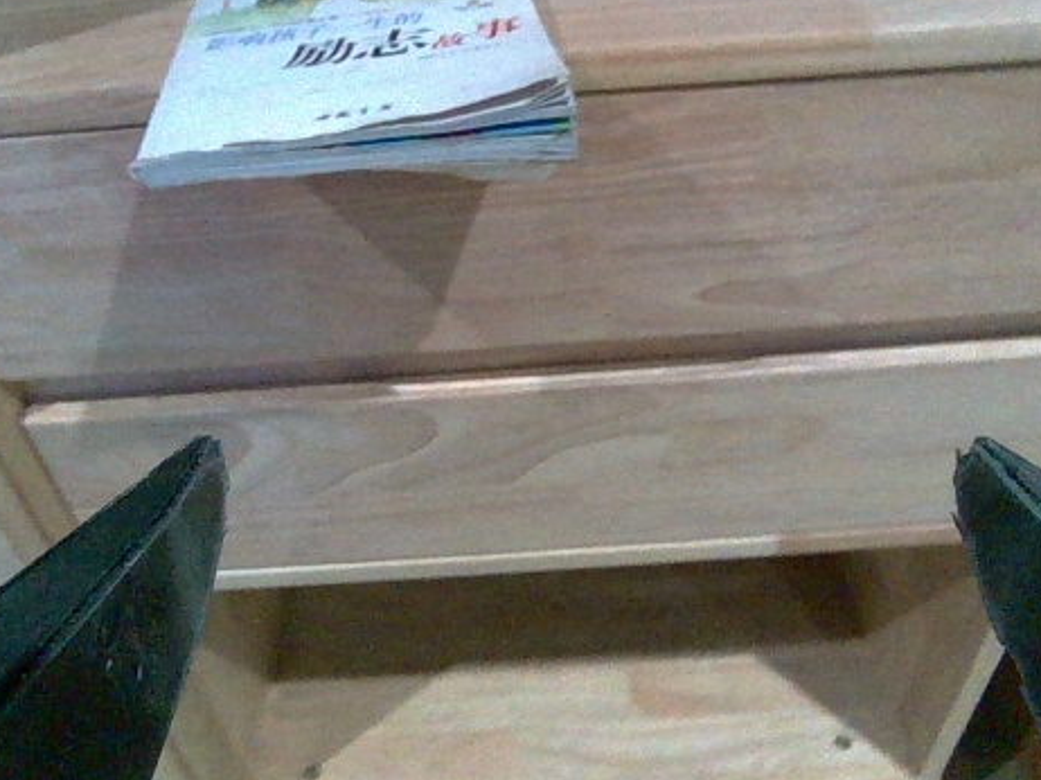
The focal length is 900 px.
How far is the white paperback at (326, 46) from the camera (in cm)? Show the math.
True size ≈ 14.4 cm
Edges: (177, 52), (551, 39)
Apparent size = √((551 − 177)² + (52 − 39)²) = 374 px
Distance from the camera = focal length × true size / apparent size = 900 × 14.4 / 374 = 34.7 cm
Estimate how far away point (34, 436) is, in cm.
46.7
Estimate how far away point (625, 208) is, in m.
0.387
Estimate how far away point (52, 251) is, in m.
0.391
